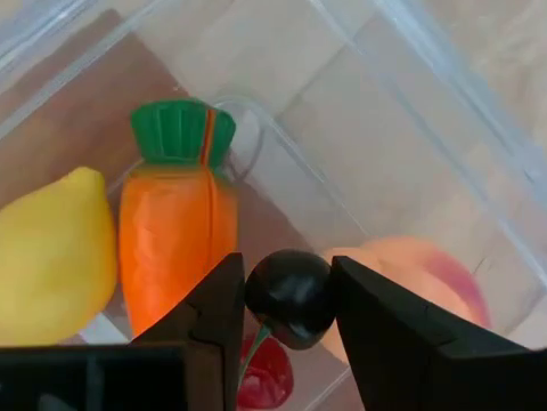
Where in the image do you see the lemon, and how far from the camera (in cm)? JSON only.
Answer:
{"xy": [41, 272], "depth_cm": 9.5}

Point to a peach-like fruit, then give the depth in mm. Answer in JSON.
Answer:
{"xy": [422, 280], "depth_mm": 114}

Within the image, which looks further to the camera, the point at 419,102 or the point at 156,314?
the point at 419,102

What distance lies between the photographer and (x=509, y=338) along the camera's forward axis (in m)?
0.167

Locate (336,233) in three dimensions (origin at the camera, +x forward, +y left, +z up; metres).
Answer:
(0.152, -0.025, -0.011)

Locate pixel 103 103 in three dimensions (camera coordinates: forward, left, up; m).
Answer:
(0.139, 0.066, 0.040)

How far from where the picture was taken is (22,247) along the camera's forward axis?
93 millimetres

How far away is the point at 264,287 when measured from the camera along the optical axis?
9.6 centimetres

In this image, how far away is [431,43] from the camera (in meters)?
0.161

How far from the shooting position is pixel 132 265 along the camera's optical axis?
105 millimetres

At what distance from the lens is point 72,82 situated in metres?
0.138

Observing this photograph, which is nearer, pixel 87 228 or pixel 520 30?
pixel 87 228

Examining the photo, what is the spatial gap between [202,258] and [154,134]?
0.041m

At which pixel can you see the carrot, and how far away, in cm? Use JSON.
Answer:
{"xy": [174, 228], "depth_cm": 10.4}

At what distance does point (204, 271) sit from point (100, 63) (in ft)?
0.305

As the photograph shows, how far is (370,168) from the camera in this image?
0.155 meters

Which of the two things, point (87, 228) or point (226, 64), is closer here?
point (87, 228)

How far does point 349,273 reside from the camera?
0.311ft

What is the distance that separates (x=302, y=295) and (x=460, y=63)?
0.429 ft

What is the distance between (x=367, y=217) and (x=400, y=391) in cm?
8.9
